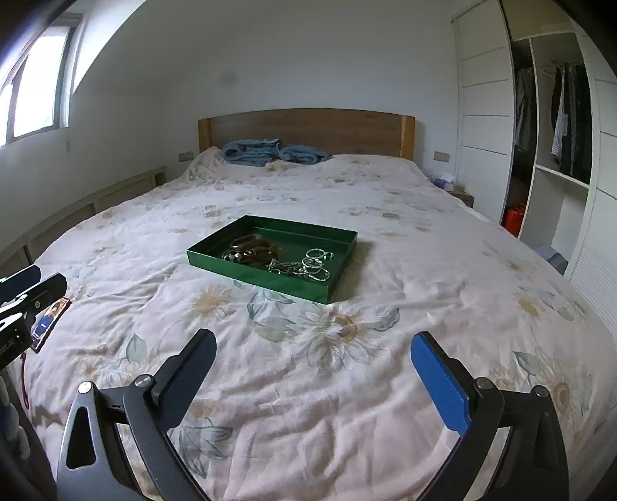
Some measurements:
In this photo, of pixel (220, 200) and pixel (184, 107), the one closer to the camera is pixel (220, 200).
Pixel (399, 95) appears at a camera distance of 5.1 feet.
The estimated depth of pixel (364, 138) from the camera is 5.6 feet.
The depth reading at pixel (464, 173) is 5.7 feet.
